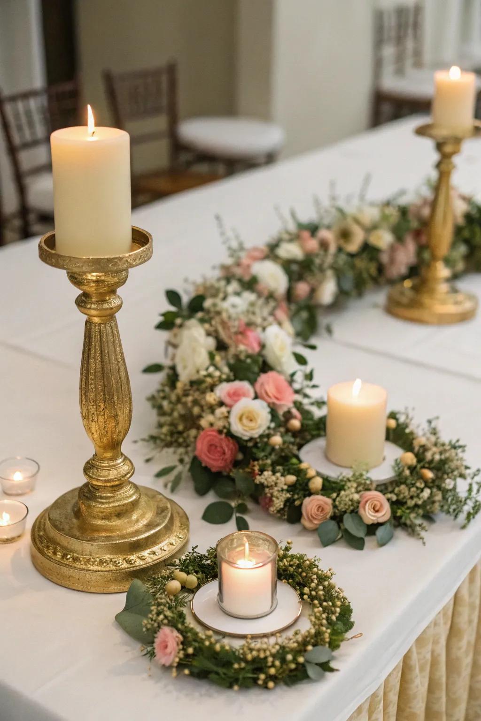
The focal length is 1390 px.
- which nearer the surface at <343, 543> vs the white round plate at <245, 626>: The white round plate at <245, 626>.
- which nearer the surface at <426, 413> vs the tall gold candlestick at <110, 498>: The tall gold candlestick at <110, 498>.
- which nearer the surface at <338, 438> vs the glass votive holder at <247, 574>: The glass votive holder at <247, 574>.
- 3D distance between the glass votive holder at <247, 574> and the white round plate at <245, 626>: 5 centimetres.
